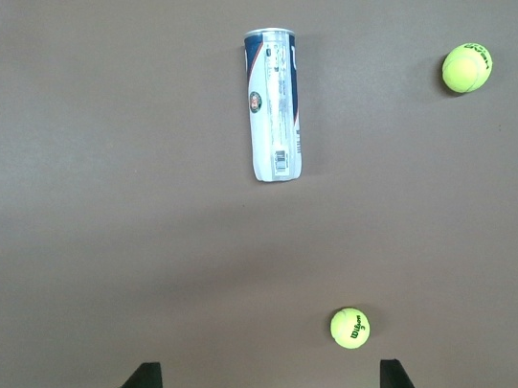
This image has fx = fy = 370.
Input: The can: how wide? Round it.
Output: 7 centimeters
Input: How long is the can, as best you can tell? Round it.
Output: 21 centimeters
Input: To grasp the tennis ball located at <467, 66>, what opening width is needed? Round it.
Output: 7 centimeters
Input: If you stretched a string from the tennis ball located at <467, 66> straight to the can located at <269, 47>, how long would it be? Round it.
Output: 28 centimeters
